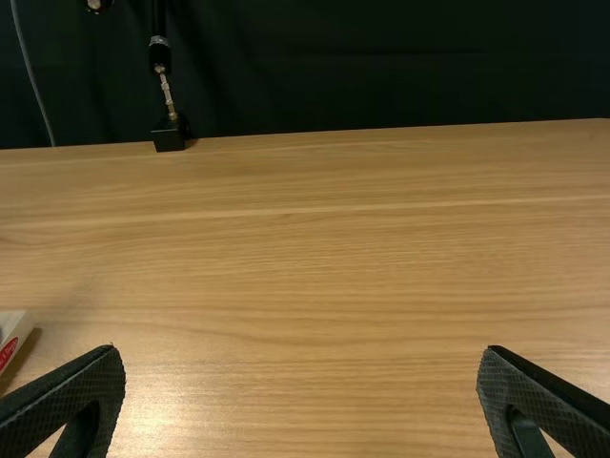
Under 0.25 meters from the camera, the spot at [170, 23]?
No

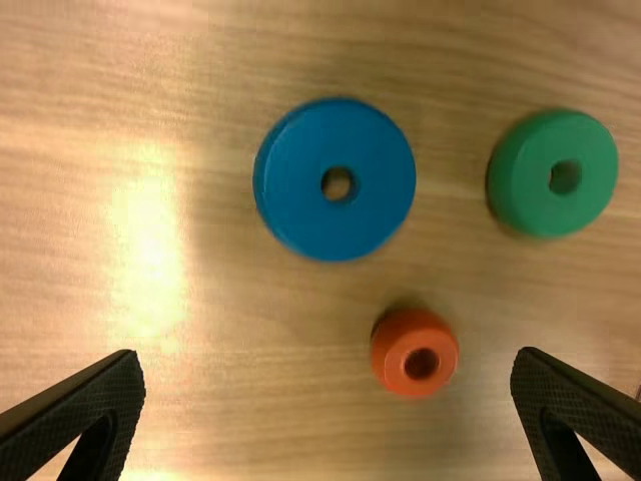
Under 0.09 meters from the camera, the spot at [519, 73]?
No

